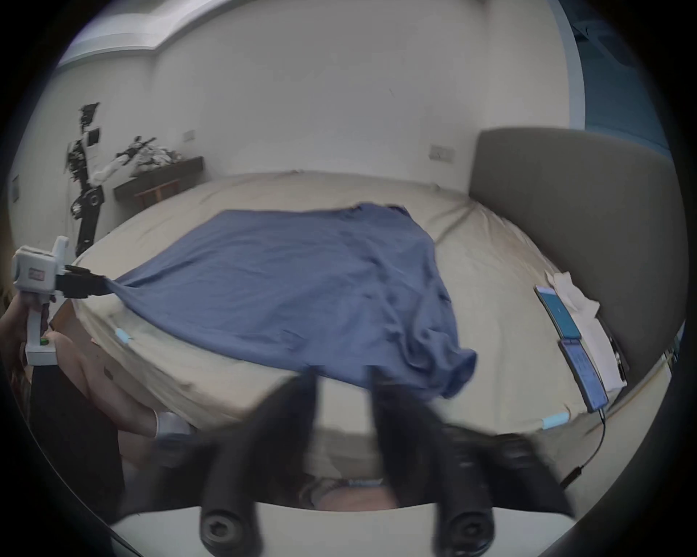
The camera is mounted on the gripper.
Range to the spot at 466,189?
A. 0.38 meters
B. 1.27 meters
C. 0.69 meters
B
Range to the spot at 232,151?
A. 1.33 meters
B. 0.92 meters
A
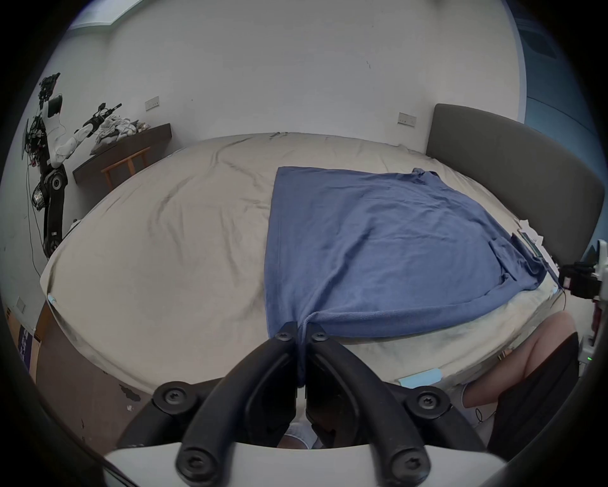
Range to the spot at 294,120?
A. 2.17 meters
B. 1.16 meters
B
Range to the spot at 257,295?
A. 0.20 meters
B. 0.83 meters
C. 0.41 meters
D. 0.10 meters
A
